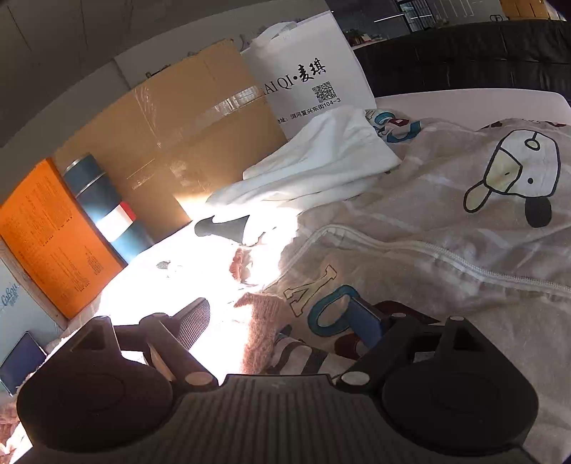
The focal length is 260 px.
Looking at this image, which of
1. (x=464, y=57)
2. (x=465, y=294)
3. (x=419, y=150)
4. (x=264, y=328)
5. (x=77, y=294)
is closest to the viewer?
(x=465, y=294)

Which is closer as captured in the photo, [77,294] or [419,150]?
[419,150]

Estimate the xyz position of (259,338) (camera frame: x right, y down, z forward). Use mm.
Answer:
(-9, 58, 146)

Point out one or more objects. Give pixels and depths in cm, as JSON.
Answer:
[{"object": "cardboard box", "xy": [171, 143], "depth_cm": 43.4}, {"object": "beige cartoon-print zip garment", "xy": [446, 232], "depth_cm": 14.2}, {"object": "white bag", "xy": [311, 71], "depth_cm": 49.2}]

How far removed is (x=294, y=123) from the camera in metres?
0.604

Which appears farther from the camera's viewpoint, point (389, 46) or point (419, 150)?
point (389, 46)

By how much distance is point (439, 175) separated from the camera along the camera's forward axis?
6.74 inches

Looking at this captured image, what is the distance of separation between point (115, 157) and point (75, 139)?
95mm

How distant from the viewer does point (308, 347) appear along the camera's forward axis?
138 millimetres

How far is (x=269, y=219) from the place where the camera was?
0.291 m

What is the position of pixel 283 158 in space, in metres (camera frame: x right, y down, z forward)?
(0.011, -0.118, 0.381)

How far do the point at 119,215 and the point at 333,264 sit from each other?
1.146 feet

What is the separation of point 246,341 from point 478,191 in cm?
18.4

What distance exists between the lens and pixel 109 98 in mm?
2921

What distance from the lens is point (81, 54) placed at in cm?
200.8

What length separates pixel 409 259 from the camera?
0.476ft

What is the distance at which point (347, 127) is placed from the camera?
32.9 cm

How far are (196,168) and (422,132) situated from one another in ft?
1.252
